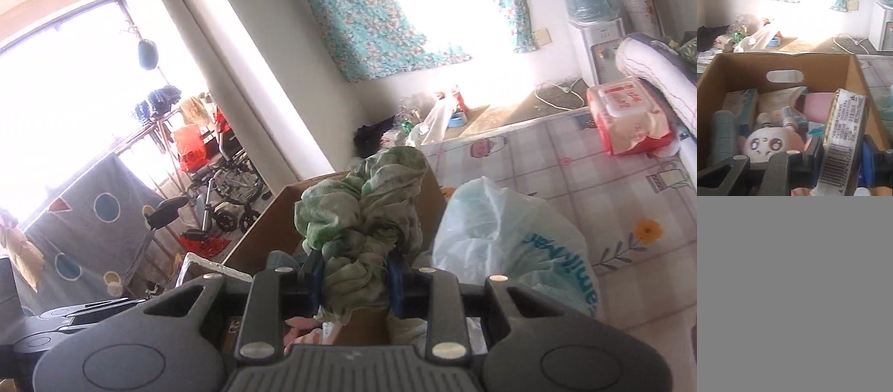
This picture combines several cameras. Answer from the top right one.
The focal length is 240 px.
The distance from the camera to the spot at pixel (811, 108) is 47.2 centimeters.
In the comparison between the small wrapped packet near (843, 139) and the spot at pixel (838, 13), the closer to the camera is the small wrapped packet near (843, 139).
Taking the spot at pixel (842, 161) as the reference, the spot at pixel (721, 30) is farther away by 172.3 centimeters.
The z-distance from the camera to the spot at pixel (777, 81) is 52.1 centimeters.
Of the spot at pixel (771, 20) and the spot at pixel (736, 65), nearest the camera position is the spot at pixel (736, 65).
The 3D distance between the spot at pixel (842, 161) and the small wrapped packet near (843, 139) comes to 1.3 centimeters.
